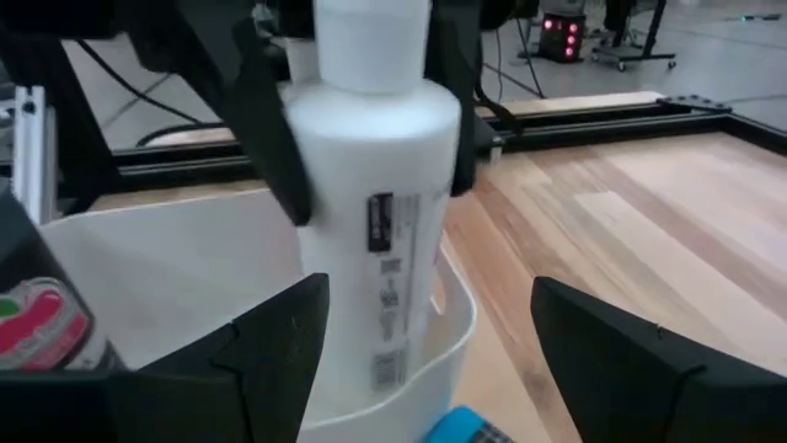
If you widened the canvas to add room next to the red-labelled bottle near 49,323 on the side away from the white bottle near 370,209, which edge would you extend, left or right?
left
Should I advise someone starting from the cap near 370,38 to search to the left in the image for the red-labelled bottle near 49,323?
yes
